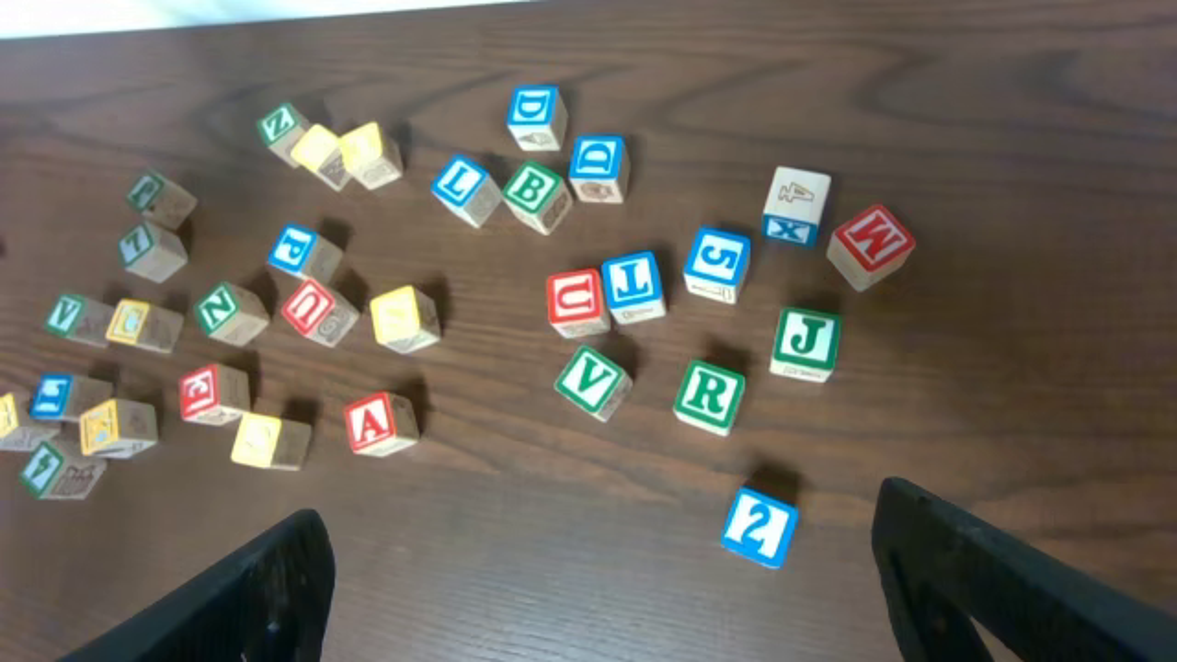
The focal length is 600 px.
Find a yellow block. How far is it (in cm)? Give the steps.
Pixel: (124, 330)
Opposite edges: (120, 342), (136, 301)
Apparent size = √((136 − 120)² + (342 − 301)²) = 44 px
True size ≈ 3.1 cm
Depth = focal length × true size ÷ apparent size = 600 × 3.1 ÷ 44 = 42.3 cm
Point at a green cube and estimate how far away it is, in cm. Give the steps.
Pixel: (806, 330)
Opposite edges: (800, 379), (812, 310)
Apparent size = √((812 − 800)² + (379 − 310)²) = 70 px
True size ≈ 3.6 cm
Depth = focal length × true size ÷ apparent size = 600 × 3.6 ÷ 70 = 30.9 cm
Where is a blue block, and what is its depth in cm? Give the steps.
Pixel: (762, 517)
Opposite edges: (728, 515), (789, 540)
Apparent size = √((789 − 728)² + (540 − 515)²) = 66 px
True size ≈ 3.0 cm
Depth = focal length × true size ÷ apparent size = 600 × 3.0 ÷ 66 = 27.3 cm
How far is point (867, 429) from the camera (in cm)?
31.4
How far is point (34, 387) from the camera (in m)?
0.467
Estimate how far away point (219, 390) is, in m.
0.388
